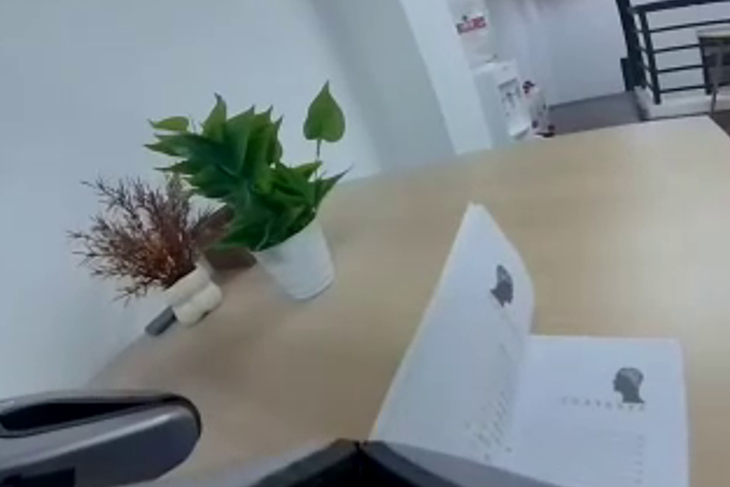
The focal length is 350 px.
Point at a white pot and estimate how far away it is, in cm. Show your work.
Location: (299, 264)
Endpoints: (276, 279), (327, 251)
Span in the image = √((327 - 276)² + (279 - 251)²) = 58 px
Physical span ≈ 7.9 cm
Depth = focal length · physical span / span in the image = 350 · 7.9 / 58 = 47.7 cm
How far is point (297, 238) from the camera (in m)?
0.439
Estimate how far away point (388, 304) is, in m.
0.396
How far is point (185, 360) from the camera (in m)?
0.482
